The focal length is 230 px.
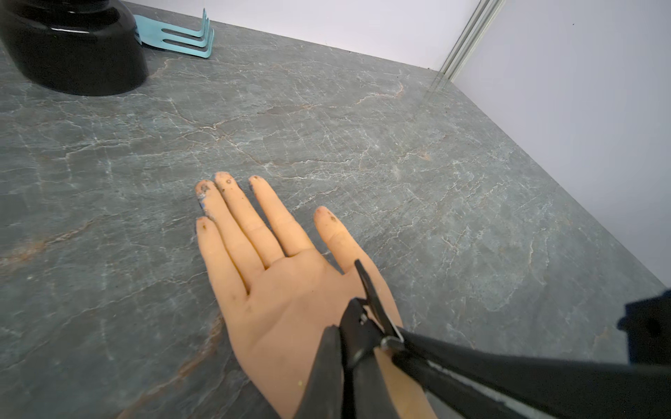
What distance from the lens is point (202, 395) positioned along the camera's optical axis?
123 mm

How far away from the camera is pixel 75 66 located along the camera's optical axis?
193 millimetres

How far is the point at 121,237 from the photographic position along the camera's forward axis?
0.154 m

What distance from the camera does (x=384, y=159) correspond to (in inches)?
12.02

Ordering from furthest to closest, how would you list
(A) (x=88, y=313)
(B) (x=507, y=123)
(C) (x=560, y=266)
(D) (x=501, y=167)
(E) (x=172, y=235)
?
1. (B) (x=507, y=123)
2. (D) (x=501, y=167)
3. (C) (x=560, y=266)
4. (E) (x=172, y=235)
5. (A) (x=88, y=313)

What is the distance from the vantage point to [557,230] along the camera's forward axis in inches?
13.73

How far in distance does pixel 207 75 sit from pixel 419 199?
292 mm

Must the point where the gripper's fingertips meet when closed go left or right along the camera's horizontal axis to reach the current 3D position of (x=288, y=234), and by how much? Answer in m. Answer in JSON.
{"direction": "left", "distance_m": 0.034}

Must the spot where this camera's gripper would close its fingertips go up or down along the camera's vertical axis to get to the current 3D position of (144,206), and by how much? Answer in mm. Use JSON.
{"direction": "up", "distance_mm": 50}

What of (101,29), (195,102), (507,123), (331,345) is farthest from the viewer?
(507,123)

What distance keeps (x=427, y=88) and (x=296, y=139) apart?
399mm

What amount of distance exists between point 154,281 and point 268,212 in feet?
0.258

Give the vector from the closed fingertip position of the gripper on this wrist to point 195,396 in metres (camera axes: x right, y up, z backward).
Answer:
(-0.074, -0.042, -0.027)

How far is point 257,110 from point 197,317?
0.713 ft

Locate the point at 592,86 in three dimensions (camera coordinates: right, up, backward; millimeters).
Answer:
(464, 206, -429)

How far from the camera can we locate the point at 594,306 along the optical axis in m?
0.274

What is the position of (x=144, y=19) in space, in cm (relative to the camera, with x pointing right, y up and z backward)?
(-24.9, 22.4, -30.1)

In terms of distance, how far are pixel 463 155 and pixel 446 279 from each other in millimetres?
243

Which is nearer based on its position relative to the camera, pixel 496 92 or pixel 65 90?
pixel 65 90

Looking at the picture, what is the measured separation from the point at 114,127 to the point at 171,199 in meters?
0.088

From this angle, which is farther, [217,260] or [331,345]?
[217,260]

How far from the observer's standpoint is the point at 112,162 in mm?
182

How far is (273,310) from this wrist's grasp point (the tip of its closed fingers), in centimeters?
4.9

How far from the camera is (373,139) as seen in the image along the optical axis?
32.5cm

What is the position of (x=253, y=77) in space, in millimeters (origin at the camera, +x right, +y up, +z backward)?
(-114, 163, -317)

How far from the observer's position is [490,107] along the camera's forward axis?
0.573 meters

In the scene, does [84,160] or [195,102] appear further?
[195,102]
